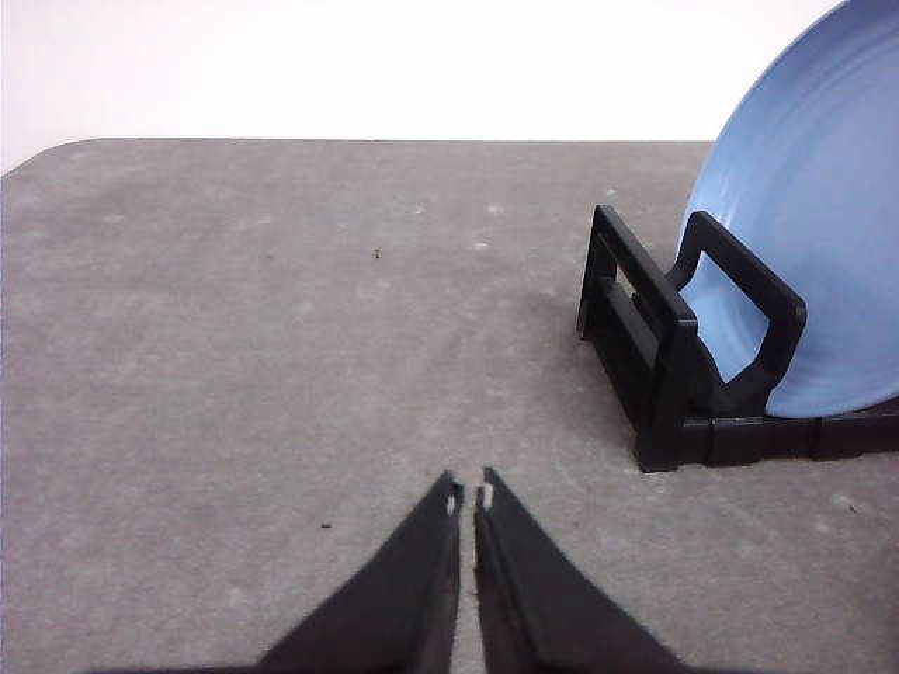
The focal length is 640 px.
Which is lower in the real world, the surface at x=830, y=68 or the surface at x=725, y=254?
The surface at x=725, y=254 is lower.
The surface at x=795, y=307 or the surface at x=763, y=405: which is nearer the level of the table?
It's the surface at x=763, y=405.
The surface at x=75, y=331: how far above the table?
Its height is 0.000 m.
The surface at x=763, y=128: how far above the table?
Its height is 0.109 m.
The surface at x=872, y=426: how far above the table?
It's 0.017 m up.
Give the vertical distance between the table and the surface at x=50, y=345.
It's 0.000 m up.
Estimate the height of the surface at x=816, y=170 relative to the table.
Its height is 0.099 m.
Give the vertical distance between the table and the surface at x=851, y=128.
Its height is 0.122 m.
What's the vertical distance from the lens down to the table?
The camera is at 0.205 m.
